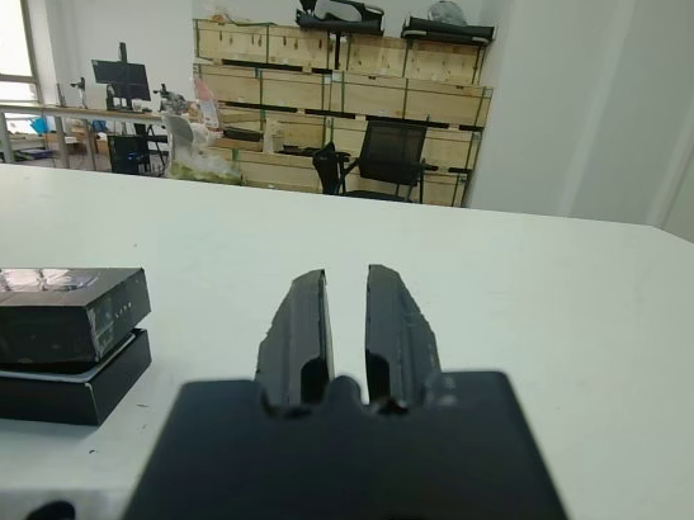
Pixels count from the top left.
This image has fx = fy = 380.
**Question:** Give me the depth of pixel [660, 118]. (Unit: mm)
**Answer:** 2103 mm.

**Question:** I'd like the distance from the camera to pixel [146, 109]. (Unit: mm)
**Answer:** That's 3420 mm.

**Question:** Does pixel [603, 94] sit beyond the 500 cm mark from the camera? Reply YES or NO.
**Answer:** NO

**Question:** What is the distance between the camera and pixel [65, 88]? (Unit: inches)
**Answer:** It's roughly 141.7 in from the lens.

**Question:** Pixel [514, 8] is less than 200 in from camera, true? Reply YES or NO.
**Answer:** YES

